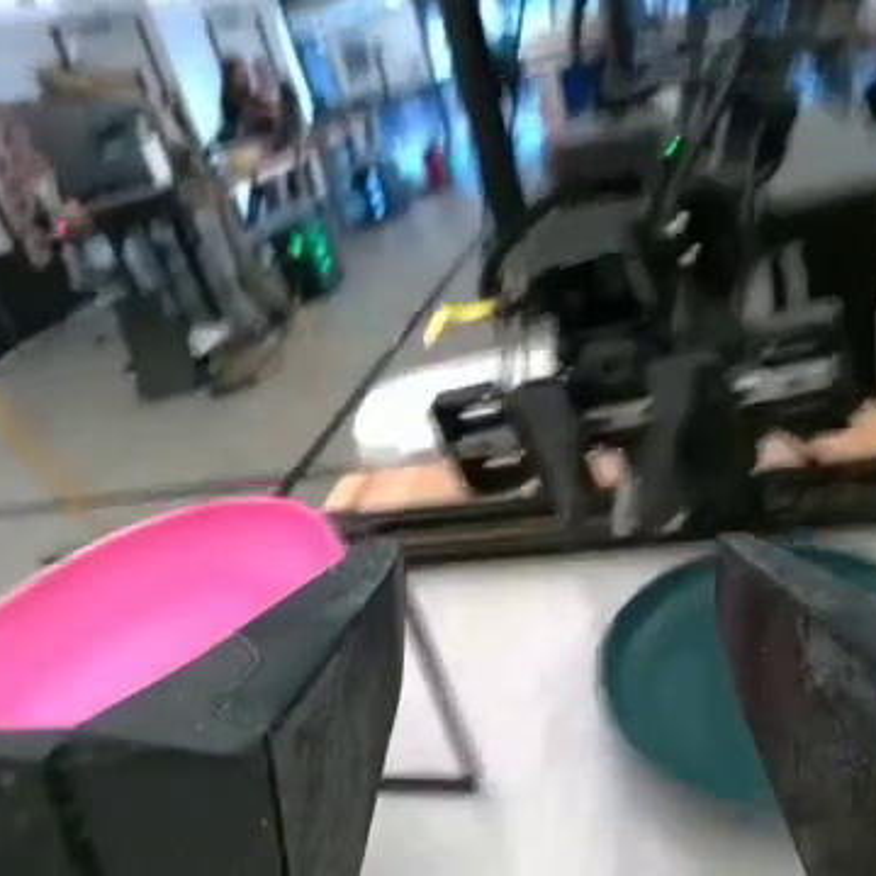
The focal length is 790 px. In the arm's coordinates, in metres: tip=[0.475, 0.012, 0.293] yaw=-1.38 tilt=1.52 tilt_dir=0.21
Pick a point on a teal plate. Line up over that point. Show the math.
Teal plate: at (667, 689)
Where the gripper would land: below the picture
Error right in the picture: about 0.026 m
Error up in the picture: about 0.265 m
Picture right, in the arm's axes = (cos(yaw), sin(yaw)) = (cos(-1.38), sin(-1.38)) = (0.190, -0.982)
Picture up, in the arm's axes = (-sin(yaw), cos(yaw)) = (0.982, 0.190)
Move = error right * picture right + error up * picture up = 0.026 * (0.190, -0.982) + 0.265 * (0.982, 0.190) = (0.265, 0.025) m
Target = tip + move = (0.475, 0.012) + (0.265, 0.025) = (0.740, 0.037) m
Length of the move = sqrt(0.265^2 + 0.025^2) = 0.266 m
Already lined up (within 0.02 m)? 0.266 >= 0.02, so no
